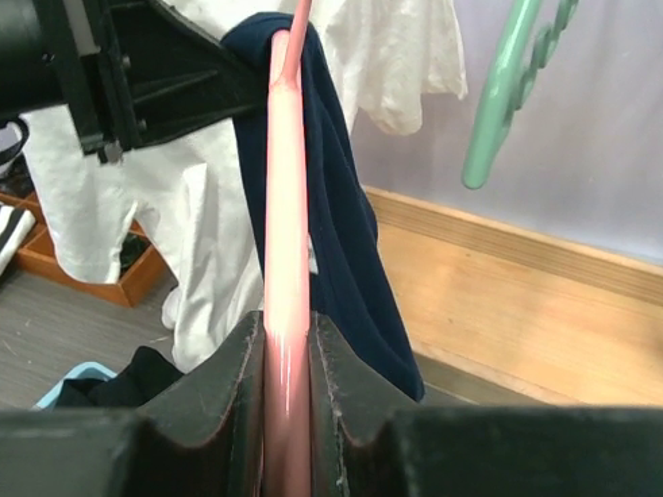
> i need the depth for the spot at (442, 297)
Around 67.1 cm.
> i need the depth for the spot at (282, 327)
Around 12.2 cm.
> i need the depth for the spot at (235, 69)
Around 26.0 cm.
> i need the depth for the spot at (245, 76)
Around 26.4 cm.
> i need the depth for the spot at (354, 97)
Around 53.9 cm.
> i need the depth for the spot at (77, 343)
Around 63.6 cm.
